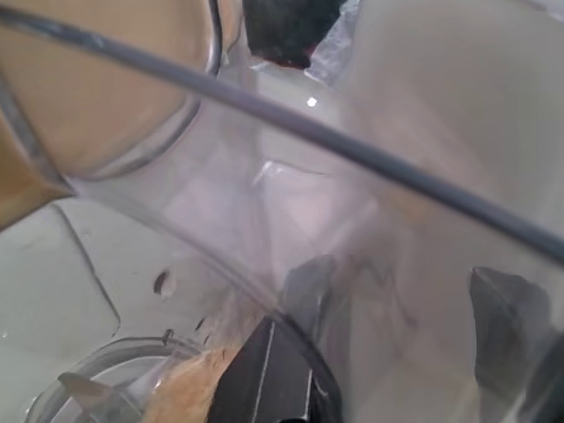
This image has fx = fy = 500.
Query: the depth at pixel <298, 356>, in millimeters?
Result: 74 mm.
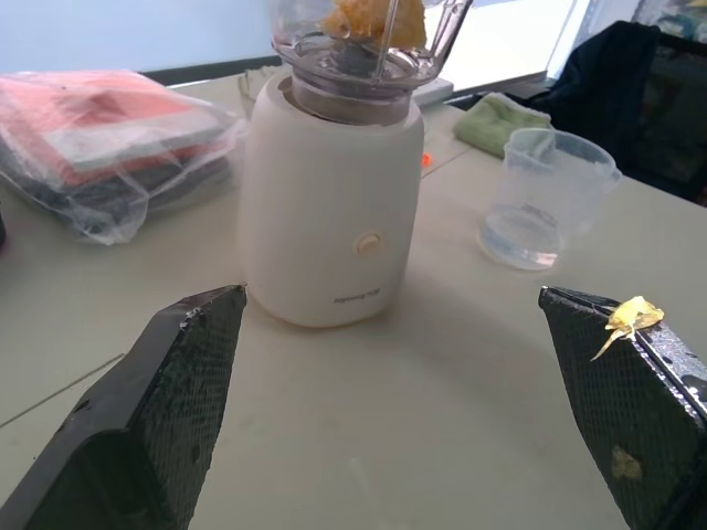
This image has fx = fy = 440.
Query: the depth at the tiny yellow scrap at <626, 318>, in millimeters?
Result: 72 mm.
